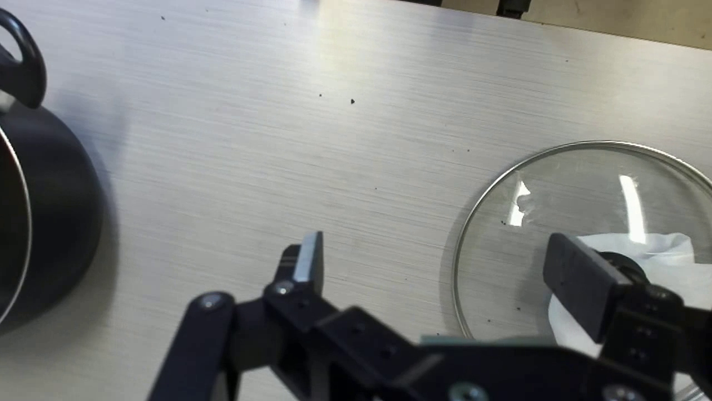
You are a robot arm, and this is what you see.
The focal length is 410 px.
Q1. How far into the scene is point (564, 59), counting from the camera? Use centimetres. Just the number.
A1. 37.1

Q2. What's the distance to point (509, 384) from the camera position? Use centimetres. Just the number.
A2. 7.7

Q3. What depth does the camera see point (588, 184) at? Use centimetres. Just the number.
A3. 37.8

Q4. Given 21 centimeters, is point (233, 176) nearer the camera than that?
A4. No.

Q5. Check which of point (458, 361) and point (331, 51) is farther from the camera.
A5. point (331, 51)

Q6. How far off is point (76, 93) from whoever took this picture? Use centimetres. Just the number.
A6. 42.5

